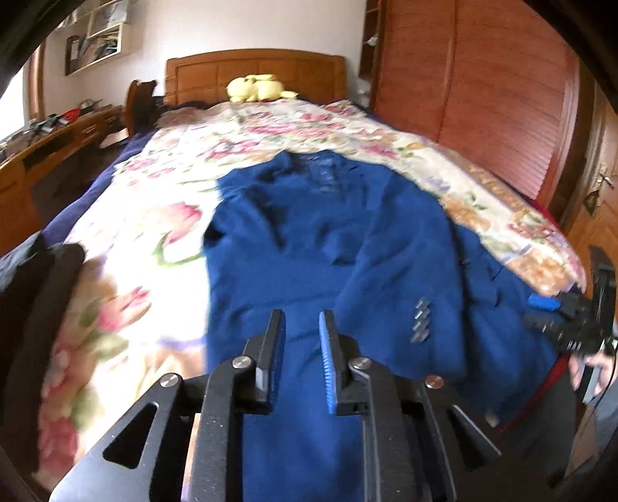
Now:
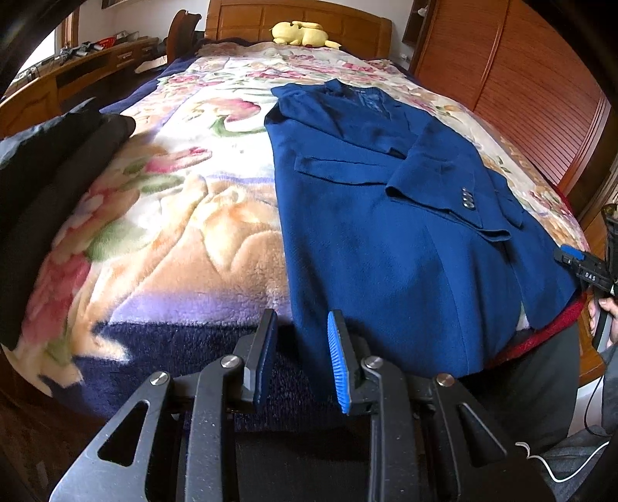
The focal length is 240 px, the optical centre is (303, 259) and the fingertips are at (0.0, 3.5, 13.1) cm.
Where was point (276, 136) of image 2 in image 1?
[212, 268]
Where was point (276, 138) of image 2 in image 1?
[212, 272]
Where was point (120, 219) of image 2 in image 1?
[87, 387]
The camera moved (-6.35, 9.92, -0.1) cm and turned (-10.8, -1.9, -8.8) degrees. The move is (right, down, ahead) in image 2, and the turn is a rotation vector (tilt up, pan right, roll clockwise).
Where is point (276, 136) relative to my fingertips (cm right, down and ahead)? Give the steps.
In image 1: (212, 268)
Lens distortion: too large to triangulate
Estimated depth ≈ 26.7 cm
Right of the camera ≈ -3.4 cm
Down from the camera ≈ -15.3 cm
Offset = (right, down, depth) − fingertips = (-3.4, -15.3, 26.7) − (0.0, 3.5, 13.1) = (-3.4, -18.8, 13.6) cm
Between the fingers? no
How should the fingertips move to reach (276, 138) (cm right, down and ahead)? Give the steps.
In image 1: (212, 272)
Lens distortion: too large to triangulate
Estimated depth ≈ 26.3 cm
Right of the camera ≈ -3.3 cm
Down from the camera ≈ -14.7 cm
Offset = (right, down, depth) − fingertips = (-3.3, -14.7, 26.3) − (0.0, 3.5, 13.1) = (-3.3, -18.2, 13.2) cm
Between the fingers? no
